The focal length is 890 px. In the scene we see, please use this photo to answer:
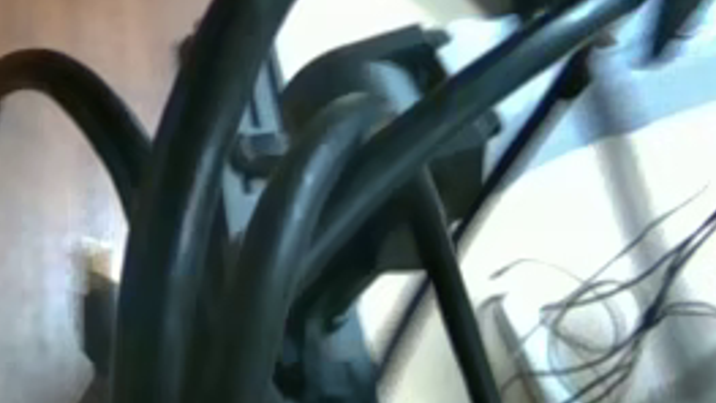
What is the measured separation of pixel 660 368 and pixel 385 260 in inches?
59.50

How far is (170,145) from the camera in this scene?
81mm

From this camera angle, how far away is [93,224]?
454mm

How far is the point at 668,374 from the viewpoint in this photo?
177.7cm

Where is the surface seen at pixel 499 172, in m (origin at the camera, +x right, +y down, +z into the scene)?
(0.056, -0.013, 0.378)

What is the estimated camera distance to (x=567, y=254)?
225.2 cm

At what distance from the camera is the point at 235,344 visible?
79mm

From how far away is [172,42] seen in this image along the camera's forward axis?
58.0 centimetres

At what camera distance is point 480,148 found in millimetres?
364

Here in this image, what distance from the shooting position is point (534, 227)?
88.99 inches

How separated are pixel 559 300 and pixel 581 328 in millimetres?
169

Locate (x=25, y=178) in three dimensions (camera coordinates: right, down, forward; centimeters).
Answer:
(-17.5, -1.1, 44.6)

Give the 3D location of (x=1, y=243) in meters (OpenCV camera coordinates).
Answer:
(-0.174, 0.021, 0.415)

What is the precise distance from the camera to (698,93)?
0.401 meters
